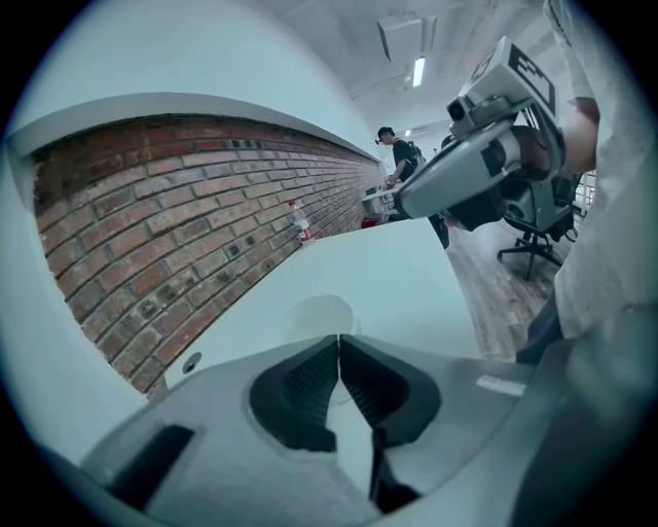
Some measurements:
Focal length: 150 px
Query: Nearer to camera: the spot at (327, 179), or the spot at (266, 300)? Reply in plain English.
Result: The nearer one is the spot at (266, 300).
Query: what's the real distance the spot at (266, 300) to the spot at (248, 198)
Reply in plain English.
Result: I'd say 42cm.
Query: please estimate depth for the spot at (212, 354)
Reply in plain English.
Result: Roughly 28cm.
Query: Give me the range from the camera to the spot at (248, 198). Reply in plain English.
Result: Estimated at 56cm.
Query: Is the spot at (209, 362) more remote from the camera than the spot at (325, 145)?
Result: No
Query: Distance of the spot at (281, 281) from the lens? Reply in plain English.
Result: Depth: 49cm.
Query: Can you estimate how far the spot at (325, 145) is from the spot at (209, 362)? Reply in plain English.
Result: approx 158cm
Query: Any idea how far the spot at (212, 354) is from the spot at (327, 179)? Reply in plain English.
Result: Roughly 125cm in a straight line.
